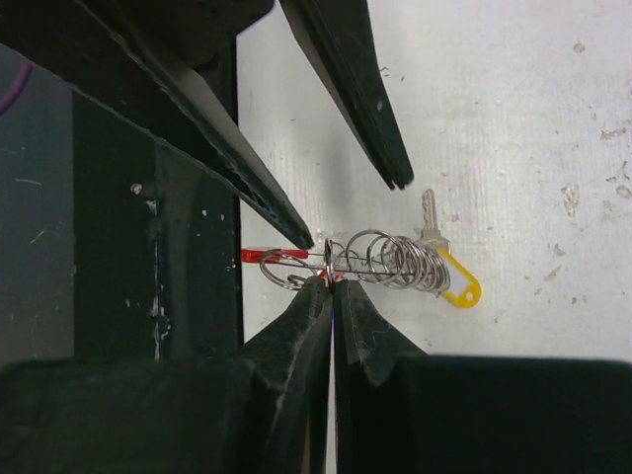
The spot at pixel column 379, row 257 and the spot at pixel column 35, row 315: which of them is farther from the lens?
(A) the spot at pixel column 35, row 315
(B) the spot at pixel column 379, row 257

(A) the spot at pixel column 35, row 315

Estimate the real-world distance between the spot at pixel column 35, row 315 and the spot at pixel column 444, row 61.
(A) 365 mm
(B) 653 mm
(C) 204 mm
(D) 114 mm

(A) 365 mm

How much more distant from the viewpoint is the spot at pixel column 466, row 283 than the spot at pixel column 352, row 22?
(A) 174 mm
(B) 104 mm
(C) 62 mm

(A) 174 mm

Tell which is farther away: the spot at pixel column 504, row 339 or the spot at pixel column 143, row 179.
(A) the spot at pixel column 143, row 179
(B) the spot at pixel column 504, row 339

(A) the spot at pixel column 143, row 179

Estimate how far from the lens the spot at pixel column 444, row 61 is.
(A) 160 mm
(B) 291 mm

(B) 291 mm

